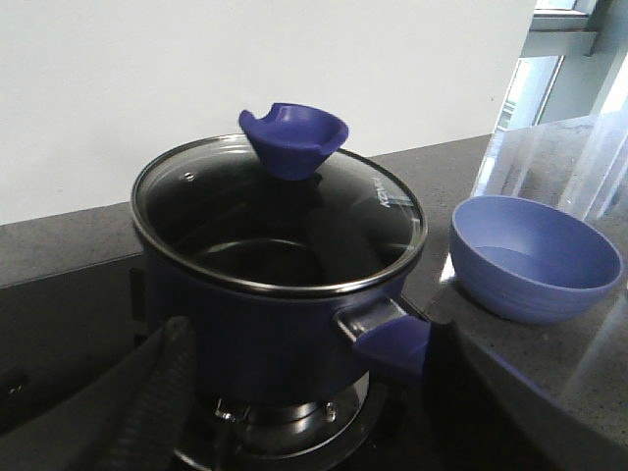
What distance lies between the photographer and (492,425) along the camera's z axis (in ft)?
0.26

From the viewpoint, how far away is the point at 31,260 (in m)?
0.43

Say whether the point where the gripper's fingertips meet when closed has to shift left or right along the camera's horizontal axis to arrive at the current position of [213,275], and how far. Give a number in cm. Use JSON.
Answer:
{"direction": "left", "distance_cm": 4.4}

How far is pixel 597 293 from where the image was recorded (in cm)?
38.0

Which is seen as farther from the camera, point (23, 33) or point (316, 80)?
point (316, 80)

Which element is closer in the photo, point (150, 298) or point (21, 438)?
point (21, 438)

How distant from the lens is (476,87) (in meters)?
0.76

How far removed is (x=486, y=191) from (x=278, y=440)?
46.3 centimetres

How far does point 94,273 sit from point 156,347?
366 mm

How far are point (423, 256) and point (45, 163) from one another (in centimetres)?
37.8

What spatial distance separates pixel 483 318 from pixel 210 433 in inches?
10.35

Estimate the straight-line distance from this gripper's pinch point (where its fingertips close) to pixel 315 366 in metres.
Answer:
0.13

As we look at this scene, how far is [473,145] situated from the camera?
77.5 cm

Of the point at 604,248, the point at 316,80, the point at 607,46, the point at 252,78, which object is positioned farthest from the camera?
the point at 607,46

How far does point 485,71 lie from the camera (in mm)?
747

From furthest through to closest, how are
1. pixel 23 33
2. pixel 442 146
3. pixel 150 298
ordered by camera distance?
pixel 442 146
pixel 23 33
pixel 150 298

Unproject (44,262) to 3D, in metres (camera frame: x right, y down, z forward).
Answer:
(-0.235, 0.041, 0.426)

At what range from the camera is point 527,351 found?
411 mm

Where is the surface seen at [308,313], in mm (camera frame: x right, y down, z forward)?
(-3, 44, 220)

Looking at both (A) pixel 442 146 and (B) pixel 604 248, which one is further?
(A) pixel 442 146

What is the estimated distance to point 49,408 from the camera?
12.42 inches

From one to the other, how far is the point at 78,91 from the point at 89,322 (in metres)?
0.20

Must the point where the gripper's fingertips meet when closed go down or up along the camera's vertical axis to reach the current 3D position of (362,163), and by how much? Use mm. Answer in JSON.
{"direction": "up", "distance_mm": 68}

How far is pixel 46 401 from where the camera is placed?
0.32 m

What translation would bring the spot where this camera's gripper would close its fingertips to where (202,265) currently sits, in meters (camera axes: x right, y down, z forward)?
(-0.050, -0.011, 0.102)

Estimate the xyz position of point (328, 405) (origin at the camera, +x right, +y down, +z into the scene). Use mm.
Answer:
(9, 123, 315)

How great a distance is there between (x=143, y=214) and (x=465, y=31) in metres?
0.58
